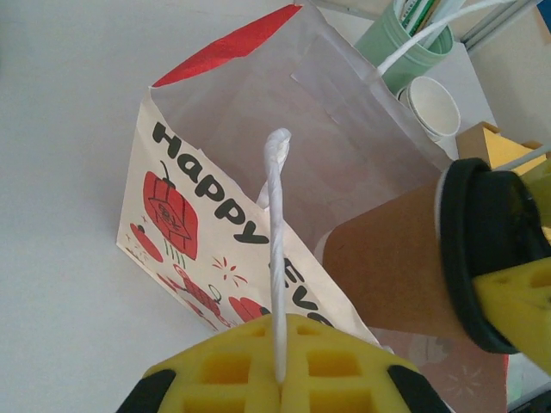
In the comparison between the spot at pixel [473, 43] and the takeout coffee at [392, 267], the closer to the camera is the takeout coffee at [392, 267].
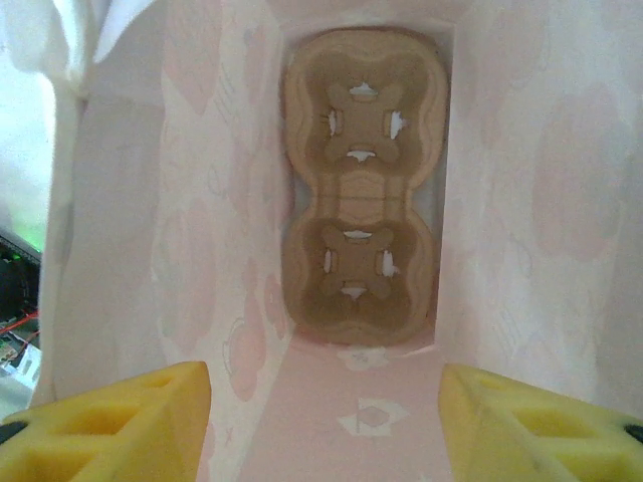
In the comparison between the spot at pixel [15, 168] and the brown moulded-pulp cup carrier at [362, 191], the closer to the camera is the brown moulded-pulp cup carrier at [362, 191].
